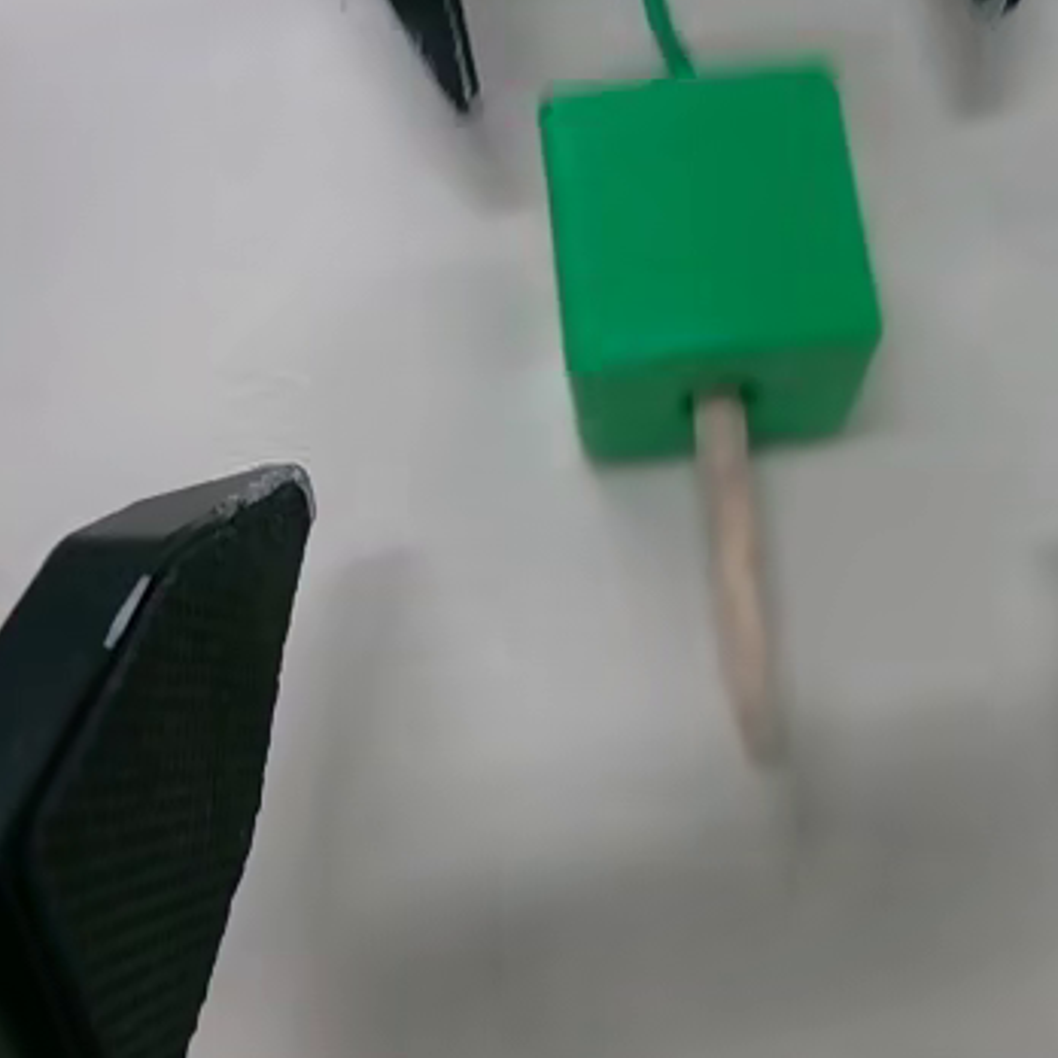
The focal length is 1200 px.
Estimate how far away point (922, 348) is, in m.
0.12
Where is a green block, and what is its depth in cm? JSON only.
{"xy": [712, 269], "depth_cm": 10.4}
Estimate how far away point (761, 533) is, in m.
0.12
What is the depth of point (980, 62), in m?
0.14
